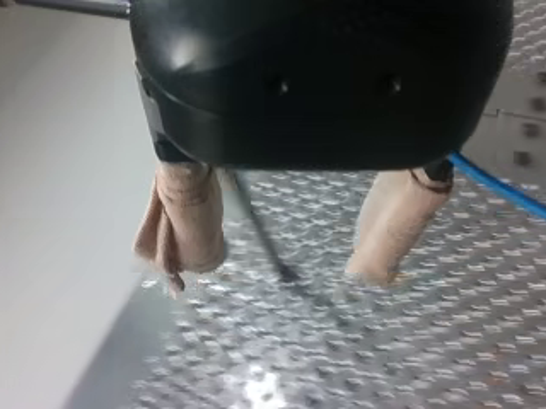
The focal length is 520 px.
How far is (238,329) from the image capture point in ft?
1.262

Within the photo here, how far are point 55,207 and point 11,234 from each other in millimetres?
48

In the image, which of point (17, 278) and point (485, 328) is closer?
point (485, 328)

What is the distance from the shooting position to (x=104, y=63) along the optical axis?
61.5 cm

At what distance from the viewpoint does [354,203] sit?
42.4 centimetres

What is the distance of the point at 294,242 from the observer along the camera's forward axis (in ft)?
1.366

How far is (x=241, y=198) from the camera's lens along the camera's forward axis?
0.452 m

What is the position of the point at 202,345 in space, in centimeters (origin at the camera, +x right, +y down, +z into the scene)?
(-5.3, 10.5, 38.4)

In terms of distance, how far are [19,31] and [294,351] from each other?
0.600 m

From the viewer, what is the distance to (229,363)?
0.371 m

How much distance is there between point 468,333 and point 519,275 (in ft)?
0.184

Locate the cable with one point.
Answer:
(526, 205)

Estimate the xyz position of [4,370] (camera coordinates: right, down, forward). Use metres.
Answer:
(-0.216, 0.134, 0.411)

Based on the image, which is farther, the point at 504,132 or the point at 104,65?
the point at 104,65

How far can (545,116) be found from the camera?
429 millimetres

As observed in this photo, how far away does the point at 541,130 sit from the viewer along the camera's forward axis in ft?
1.384

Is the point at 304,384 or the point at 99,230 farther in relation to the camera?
the point at 99,230

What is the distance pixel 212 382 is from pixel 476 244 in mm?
216
